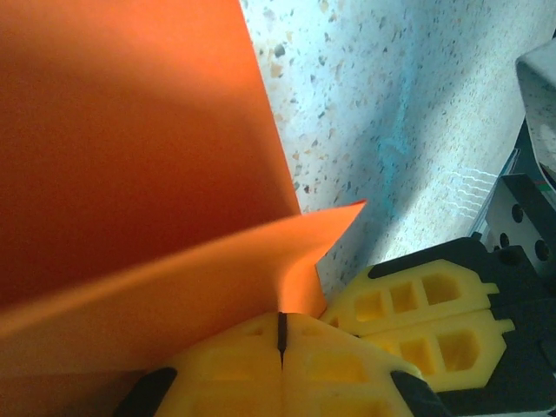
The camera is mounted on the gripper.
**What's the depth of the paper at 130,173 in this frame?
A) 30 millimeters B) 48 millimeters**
B

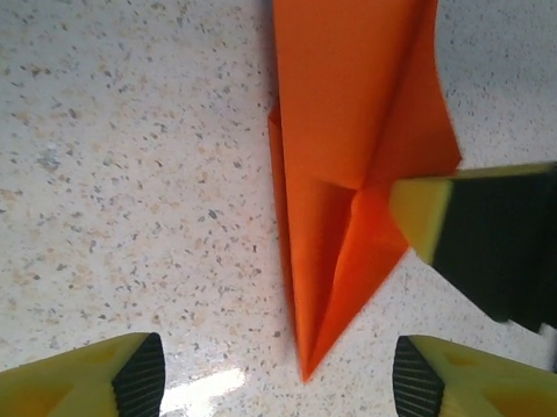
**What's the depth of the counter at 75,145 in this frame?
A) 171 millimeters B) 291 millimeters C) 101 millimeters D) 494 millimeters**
A

